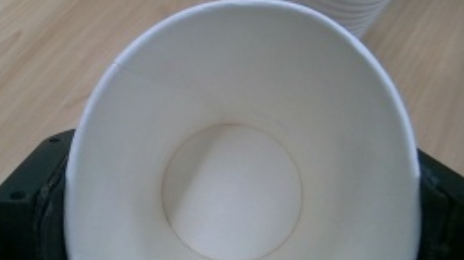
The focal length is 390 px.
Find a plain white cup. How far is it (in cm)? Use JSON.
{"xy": [245, 227], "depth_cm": 11.2}
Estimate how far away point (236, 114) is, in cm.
10.9
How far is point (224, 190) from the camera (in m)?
0.12
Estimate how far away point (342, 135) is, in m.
0.09
